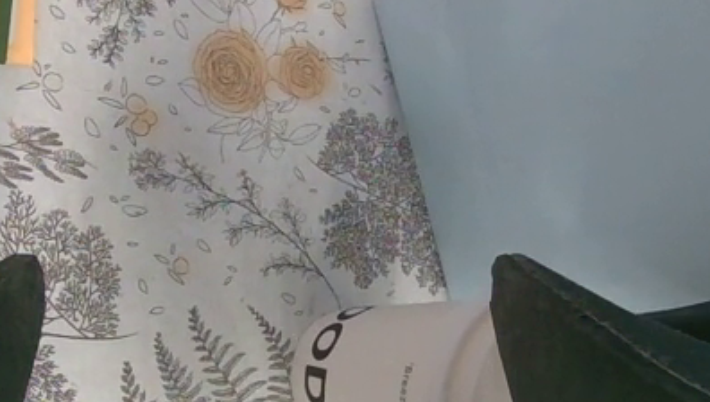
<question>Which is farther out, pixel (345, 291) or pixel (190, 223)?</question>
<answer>pixel (345, 291)</answer>
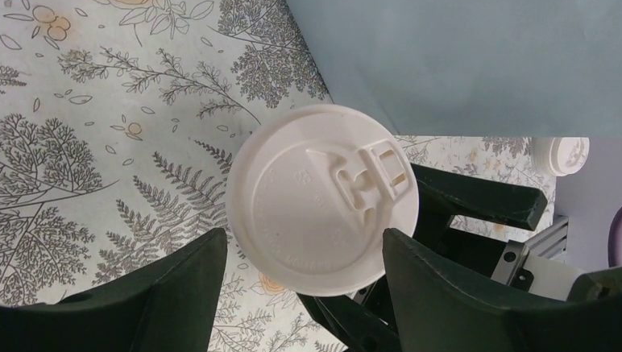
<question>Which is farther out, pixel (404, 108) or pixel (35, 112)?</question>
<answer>pixel (404, 108)</answer>
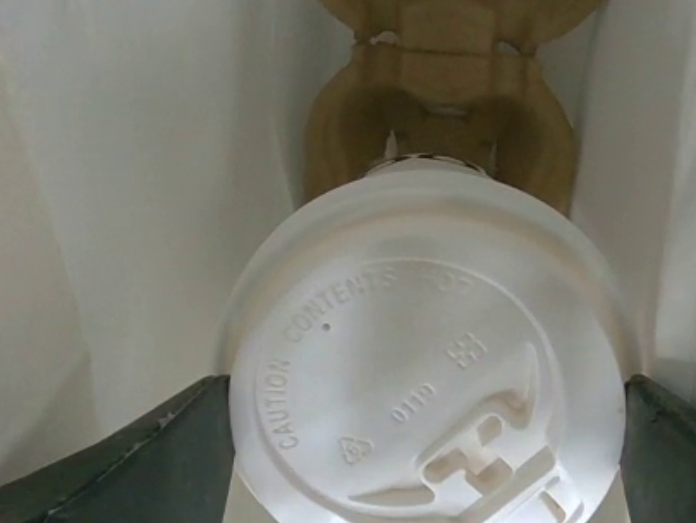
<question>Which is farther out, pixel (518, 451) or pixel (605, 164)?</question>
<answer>pixel (605, 164)</answer>
